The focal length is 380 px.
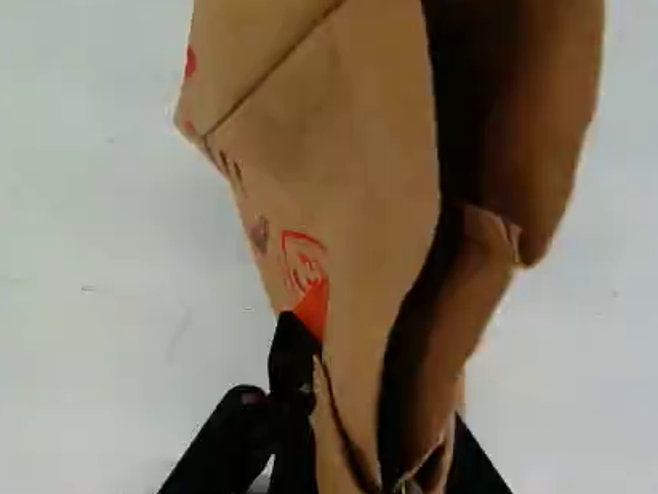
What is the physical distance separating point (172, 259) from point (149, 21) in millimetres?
282

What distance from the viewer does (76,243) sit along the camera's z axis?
50.5cm

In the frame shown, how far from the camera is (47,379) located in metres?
0.567

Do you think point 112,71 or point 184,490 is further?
point 112,71

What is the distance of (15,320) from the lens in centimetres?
54.1

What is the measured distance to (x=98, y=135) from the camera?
463mm

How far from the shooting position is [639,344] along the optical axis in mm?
528

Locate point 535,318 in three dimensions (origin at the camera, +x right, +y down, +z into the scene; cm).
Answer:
(27.9, 9.8, 51.9)

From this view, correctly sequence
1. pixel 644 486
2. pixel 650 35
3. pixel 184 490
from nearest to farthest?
pixel 184 490, pixel 650 35, pixel 644 486

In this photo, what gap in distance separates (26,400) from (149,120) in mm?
466

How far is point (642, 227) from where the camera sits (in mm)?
479

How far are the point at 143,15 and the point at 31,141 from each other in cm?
20.9

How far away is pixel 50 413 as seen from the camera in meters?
0.584

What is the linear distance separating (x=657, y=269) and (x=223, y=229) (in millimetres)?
568

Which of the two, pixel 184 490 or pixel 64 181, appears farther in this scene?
pixel 64 181

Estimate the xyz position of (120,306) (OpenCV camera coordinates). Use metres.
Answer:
(-0.286, 0.081, 0.529)

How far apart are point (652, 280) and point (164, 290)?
0.650m

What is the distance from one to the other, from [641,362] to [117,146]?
0.757 metres

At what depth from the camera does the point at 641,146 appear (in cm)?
45.0

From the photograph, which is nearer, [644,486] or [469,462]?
[469,462]

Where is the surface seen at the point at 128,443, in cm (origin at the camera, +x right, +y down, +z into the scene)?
(-30.7, 30.1, 59.4)

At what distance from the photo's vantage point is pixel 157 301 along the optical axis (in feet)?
1.724

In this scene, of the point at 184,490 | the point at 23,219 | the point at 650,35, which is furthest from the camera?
the point at 23,219
